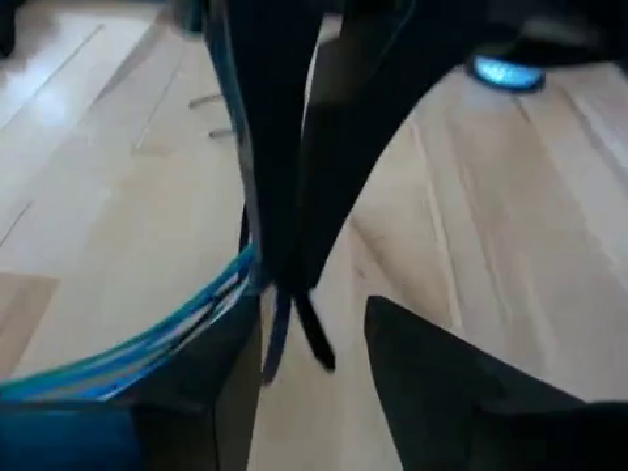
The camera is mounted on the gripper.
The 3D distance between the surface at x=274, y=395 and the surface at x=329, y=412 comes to 1 inch.
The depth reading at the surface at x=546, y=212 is 11 inches.
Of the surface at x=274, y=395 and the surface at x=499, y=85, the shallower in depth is the surface at x=274, y=395.
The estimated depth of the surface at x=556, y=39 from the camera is 4 inches.
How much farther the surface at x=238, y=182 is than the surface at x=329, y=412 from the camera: 4 inches.
